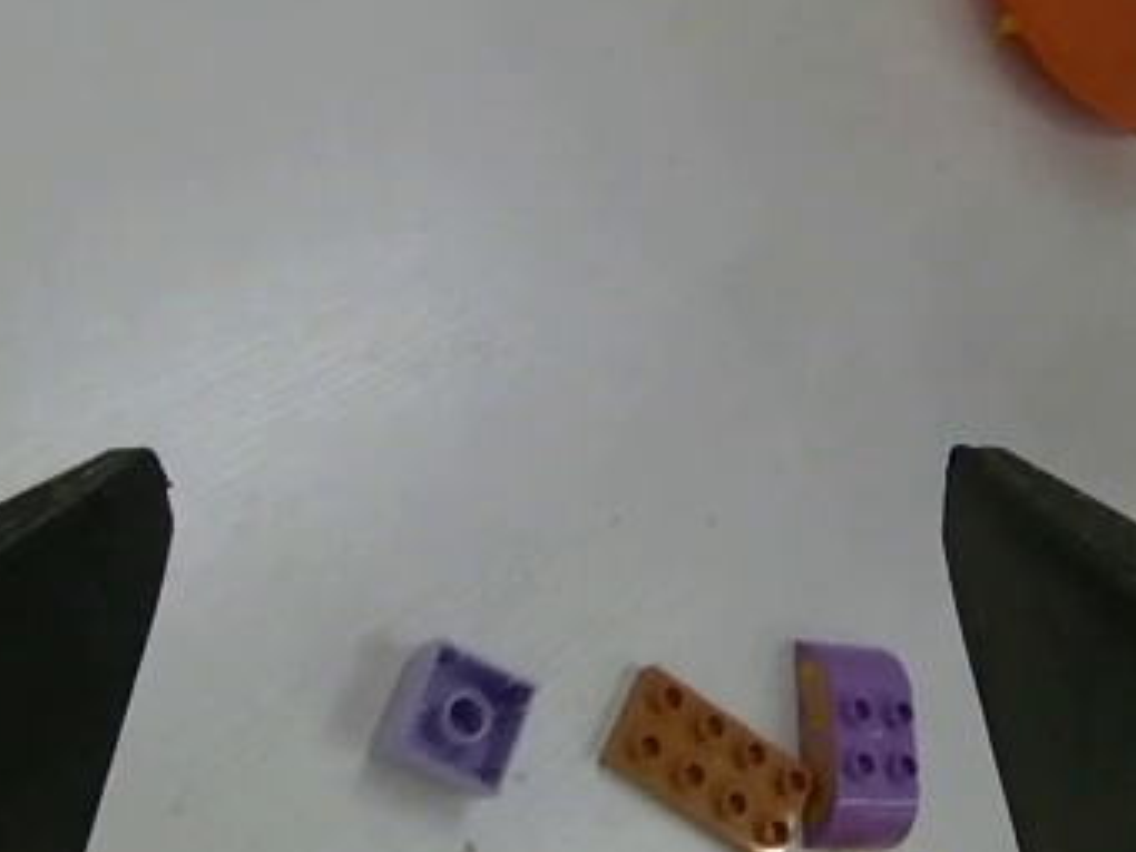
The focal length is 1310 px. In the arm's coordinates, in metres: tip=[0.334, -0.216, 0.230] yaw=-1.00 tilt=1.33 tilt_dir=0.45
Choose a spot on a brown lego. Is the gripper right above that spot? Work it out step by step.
Brown lego: at (679, 750)
Going straight down, the gripper lands at: (177, 712)
Gap right in the image ≈ 0.143 m
Gap up in the image ≈ -0.004 m
Image right, in the arm's axes = (cos(yaw), sin(yaw)) = (cos(-1.00), sin(-1.00)) = (0.540, -0.841)
Image up, in the arm's axes = (-sin(yaw), cos(yaw)) = (0.841, 0.540)
Move = gap right × image right + gap up × image up = 0.143 × (0.540, -0.841) + (-0.004) × (0.841, 0.540) = (0.074, -0.122) m
Goal = tip + move = (0.334, -0.216) + (0.074, -0.122) = (0.408, -0.338) m
Distance to move = √(0.074² + (-0.122)²) = 0.143 m
Lined up (within 0.02 m)? 0.143 ≥ 0.02, so no
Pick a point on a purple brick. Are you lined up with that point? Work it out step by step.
Purple brick: at (850, 689)
Going straight down, the gripper lands at: (177, 712)
Gap right in the image ≈ 0.198 m
Gap up in the image ≈ 0.016 m
Image right, in the arm's axes = (cos(yaw), sin(yaw)) = (cos(-1.00), sin(-1.00)) = (0.540, -0.841)
Image up, in the arm's axes = (-sin(yaw), cos(yaw)) = (0.841, 0.540)
Move = gap right × image right + gap up × image up = 0.198 × (0.540, -0.841) + 0.016 × (0.841, 0.540) = (0.120, -0.158) m
Goal = tip + move = (0.334, -0.216) + (0.120, -0.158) = (0.454, -0.374) m
Distance to move = √(0.120² + (-0.158)²) = 0.198 m
Lined up (within 0.02 m)? 0.198 ≥ 0.02, so no
